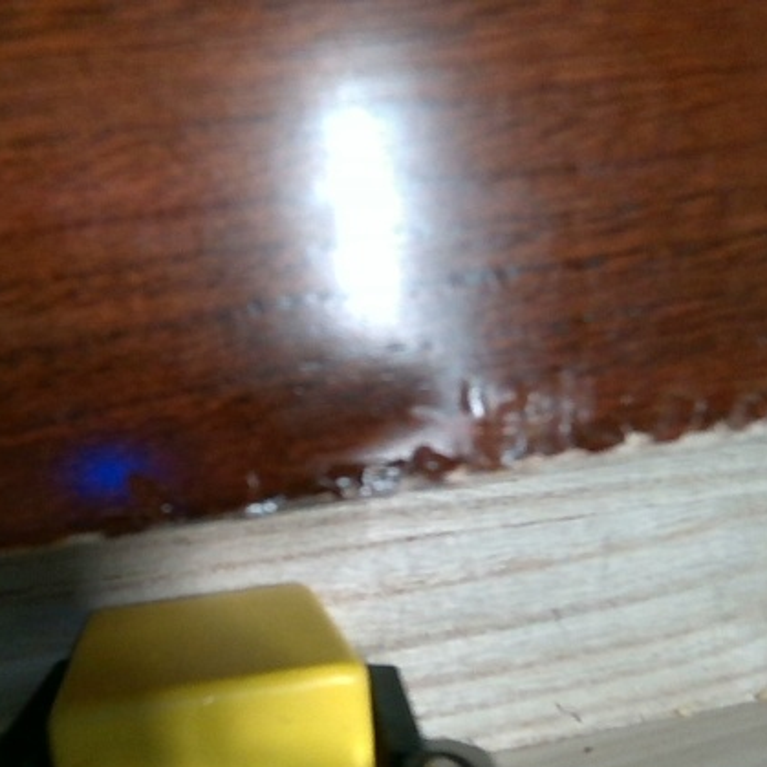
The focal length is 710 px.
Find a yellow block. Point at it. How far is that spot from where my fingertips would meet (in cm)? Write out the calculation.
Where the fingertips would meet: at (234, 700), depth: about 16.4 cm
Yellow block: at (213, 733), depth: about 10.4 cm
Forward = object depth - fingertip depth = 10.4 - 16.4 = -6.0 cm
Right of the fingertips: about 0.1 cm
Down from the fingertips: about -1.7 cm
Total distance = sqrt(forward^2 + right^2 + down^2) = sqrt((-6.0)^2 + 0.1^2 + (-1.7)^2) = 6.2 cm
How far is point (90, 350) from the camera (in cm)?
6.5
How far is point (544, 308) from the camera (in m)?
0.07
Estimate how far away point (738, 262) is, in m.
0.07
